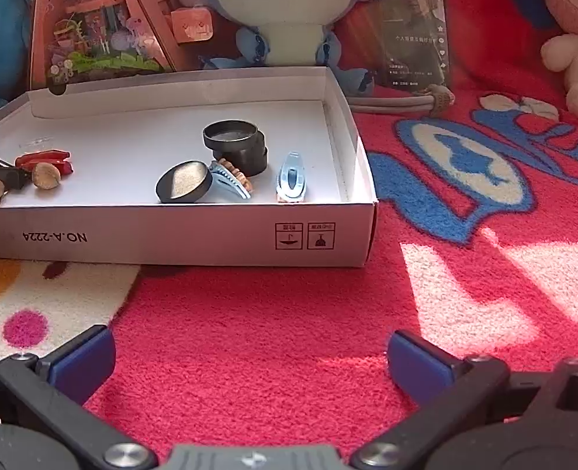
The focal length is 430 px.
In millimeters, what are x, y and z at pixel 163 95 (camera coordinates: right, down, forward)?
(-112, -127, 370)

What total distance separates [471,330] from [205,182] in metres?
0.157

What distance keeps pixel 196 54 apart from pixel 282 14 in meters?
0.098

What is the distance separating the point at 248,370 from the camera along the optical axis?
157mm

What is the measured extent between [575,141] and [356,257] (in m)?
0.268

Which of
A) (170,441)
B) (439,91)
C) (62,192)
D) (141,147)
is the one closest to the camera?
(170,441)

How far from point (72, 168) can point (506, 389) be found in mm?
289

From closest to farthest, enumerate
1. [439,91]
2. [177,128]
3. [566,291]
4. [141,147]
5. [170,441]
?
[170,441] < [566,291] < [141,147] < [177,128] < [439,91]

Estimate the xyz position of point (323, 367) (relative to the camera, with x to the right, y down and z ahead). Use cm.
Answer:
(1.3, 5.0, 15.9)

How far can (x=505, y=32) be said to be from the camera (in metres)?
0.419

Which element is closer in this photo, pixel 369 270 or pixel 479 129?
pixel 369 270

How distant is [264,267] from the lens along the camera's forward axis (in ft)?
0.667

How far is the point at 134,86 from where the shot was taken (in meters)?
0.366

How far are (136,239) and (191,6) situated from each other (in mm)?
301

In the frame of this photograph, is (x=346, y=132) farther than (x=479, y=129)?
No

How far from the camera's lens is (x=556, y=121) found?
0.344 metres

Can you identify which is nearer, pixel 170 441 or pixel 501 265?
pixel 170 441

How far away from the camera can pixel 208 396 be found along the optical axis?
0.486ft

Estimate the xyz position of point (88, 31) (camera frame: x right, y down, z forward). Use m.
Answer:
(-0.194, -0.200, 0.362)

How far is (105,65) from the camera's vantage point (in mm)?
371

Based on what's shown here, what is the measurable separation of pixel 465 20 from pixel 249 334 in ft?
1.397

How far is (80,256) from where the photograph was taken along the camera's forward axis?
0.198 m

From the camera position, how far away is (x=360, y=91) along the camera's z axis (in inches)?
14.63
